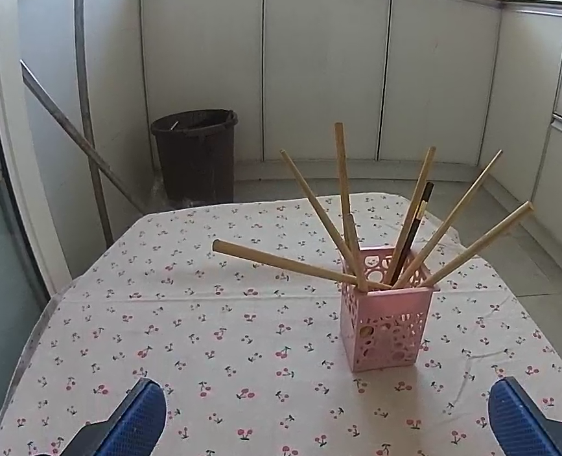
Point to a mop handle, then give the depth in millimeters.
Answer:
(83,95), 678 millimeters

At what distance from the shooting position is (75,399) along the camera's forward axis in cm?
34.4

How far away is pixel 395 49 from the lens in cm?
119.7

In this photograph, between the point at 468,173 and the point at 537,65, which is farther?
the point at 468,173

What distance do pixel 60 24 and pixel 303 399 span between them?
83.4cm

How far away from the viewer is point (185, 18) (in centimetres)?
114.3

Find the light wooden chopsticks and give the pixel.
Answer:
(449, 219)

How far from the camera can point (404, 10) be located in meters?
1.129

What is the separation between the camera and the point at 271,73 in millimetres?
1244

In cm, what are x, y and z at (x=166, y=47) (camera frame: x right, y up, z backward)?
(-38.4, 59.6, -118.7)

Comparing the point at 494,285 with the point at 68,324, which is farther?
the point at 494,285

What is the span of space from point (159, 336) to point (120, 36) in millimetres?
963

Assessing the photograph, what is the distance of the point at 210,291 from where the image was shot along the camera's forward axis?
497mm

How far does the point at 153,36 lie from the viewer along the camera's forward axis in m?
1.168

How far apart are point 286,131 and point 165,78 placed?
45.6 centimetres

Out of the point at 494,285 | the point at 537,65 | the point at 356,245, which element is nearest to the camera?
the point at 356,245

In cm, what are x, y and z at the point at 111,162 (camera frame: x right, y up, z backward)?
(-46.6, 18.5, -101.9)

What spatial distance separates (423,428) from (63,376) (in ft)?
1.228

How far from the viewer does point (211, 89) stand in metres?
1.265
